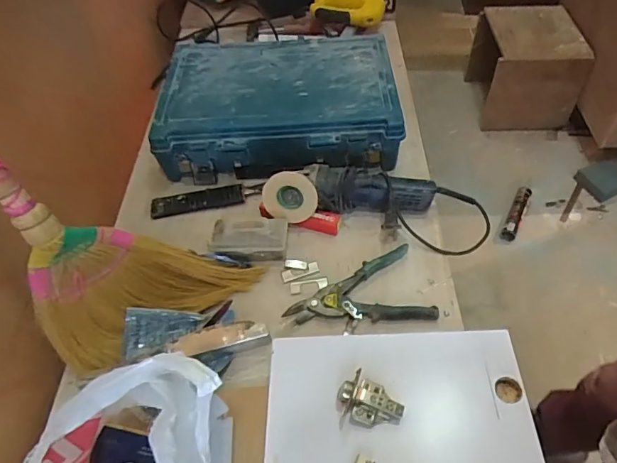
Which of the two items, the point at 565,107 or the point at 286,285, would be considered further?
the point at 565,107

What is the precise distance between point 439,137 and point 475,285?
0.640 meters

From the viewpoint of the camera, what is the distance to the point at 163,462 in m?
0.452

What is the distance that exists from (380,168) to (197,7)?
0.717m

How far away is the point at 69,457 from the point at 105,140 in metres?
1.061

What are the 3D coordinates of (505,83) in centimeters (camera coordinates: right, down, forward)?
(70.0, -52.7, 159.3)

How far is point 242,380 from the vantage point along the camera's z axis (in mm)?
676

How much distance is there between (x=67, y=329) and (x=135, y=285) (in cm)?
10.7

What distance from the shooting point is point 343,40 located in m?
1.036

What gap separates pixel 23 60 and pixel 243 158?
0.626m

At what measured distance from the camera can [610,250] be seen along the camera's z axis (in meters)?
1.387

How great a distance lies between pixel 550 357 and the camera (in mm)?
1209

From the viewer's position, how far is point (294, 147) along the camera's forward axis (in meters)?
0.884

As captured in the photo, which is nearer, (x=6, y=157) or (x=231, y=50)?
(x=231, y=50)

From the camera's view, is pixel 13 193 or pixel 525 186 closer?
pixel 13 193

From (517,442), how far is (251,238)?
0.495 metres

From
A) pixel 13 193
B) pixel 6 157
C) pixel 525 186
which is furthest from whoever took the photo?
pixel 525 186

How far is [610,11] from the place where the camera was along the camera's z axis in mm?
1394

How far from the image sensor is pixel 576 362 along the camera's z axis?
46.76 inches

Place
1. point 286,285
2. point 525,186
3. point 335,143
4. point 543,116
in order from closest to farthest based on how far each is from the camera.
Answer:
point 286,285
point 335,143
point 525,186
point 543,116

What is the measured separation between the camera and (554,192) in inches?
60.49

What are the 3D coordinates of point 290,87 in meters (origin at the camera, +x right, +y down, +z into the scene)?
(-0.036, -0.288, 0.927)

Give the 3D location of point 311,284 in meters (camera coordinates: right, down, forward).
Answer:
(0.006, 0.088, 0.766)
